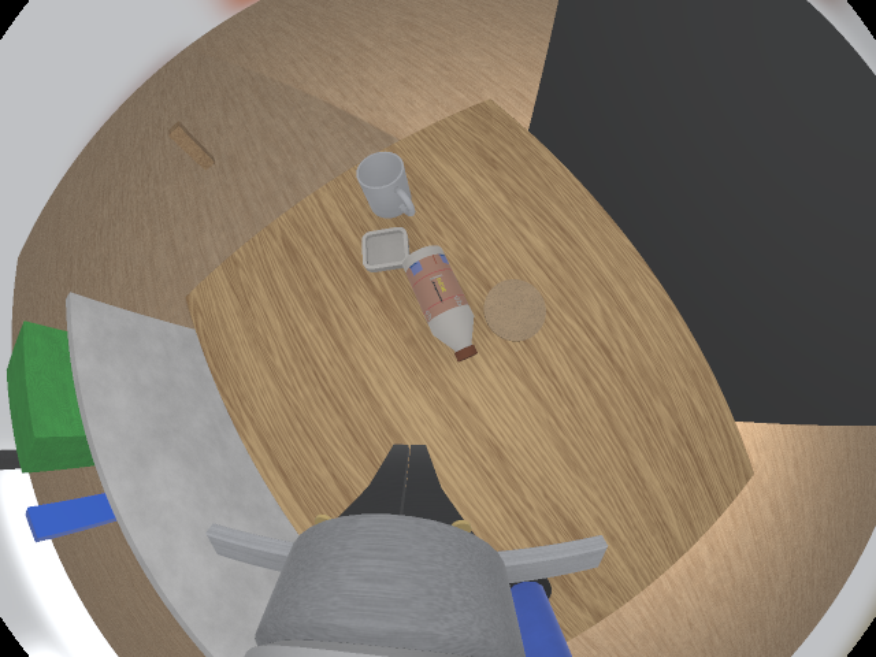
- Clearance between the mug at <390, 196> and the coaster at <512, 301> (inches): 6.5
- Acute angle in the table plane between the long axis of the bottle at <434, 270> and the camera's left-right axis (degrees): 66
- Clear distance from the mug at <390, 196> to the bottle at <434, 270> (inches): 2.7
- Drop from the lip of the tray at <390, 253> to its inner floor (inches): 0.4
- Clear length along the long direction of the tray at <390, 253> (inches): 2.4
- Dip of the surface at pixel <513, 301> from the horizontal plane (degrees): 0
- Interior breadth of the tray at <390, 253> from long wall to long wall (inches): 2.1
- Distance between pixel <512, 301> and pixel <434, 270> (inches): 5.2
